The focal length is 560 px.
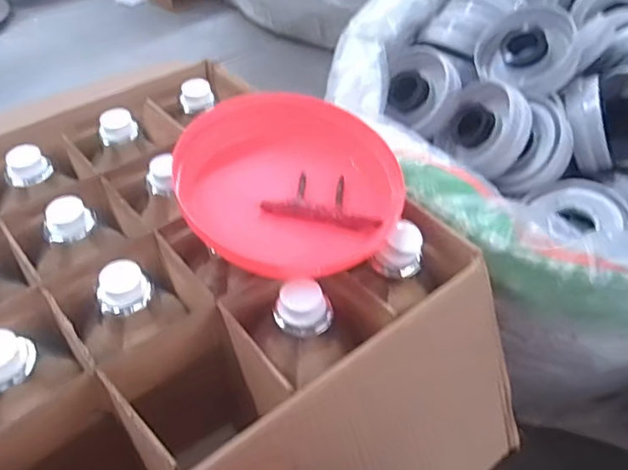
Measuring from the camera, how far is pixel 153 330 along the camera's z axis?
54.9 centimetres

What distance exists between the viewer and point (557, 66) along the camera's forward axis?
0.784m

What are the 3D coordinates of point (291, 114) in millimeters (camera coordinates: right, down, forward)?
(-25, -133, 618)

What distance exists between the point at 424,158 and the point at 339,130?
4.50 inches

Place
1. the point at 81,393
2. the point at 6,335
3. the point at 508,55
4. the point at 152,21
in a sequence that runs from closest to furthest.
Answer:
the point at 6,335
the point at 81,393
the point at 508,55
the point at 152,21

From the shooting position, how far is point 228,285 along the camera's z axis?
59.5cm

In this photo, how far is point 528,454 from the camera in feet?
3.406

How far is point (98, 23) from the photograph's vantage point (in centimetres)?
202.6

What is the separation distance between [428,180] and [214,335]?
11.71 inches

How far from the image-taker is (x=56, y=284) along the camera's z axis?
54.3cm

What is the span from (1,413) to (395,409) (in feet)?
1.163

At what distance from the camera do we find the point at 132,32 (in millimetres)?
2017

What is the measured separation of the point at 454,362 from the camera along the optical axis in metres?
0.584

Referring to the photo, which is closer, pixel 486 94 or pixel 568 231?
pixel 568 231

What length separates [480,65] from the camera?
823mm

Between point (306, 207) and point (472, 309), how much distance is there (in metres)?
0.196

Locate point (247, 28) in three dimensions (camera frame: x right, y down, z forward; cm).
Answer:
(-23.9, -73.7, 197.8)

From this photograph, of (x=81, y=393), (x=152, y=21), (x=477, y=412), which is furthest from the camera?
(x=152, y=21)

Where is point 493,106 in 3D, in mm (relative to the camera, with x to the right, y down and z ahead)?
(234, -168, 748)

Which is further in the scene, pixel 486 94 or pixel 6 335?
pixel 486 94

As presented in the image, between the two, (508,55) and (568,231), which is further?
(508,55)

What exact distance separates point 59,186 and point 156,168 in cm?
12.9

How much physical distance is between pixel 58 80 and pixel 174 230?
1.544 metres
